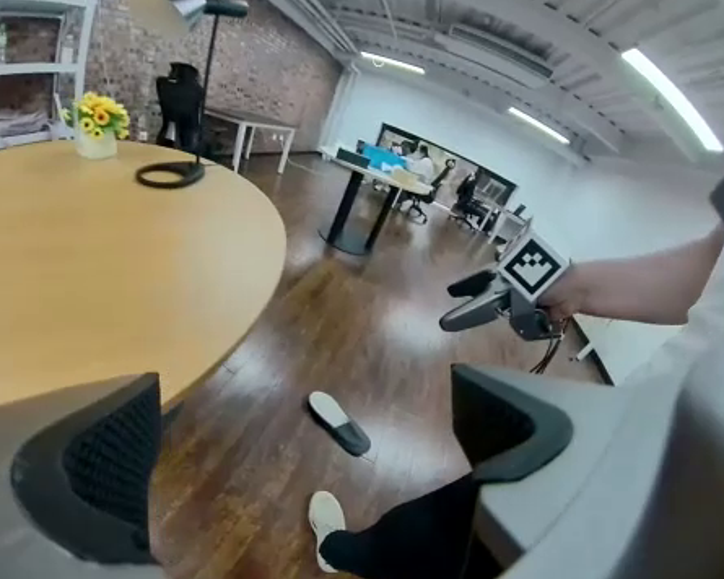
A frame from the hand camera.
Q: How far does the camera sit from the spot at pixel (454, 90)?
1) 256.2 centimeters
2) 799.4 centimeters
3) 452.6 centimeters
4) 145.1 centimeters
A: 3)
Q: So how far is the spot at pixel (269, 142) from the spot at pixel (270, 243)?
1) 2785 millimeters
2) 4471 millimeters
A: 2)
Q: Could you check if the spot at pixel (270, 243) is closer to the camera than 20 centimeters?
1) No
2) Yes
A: 1)
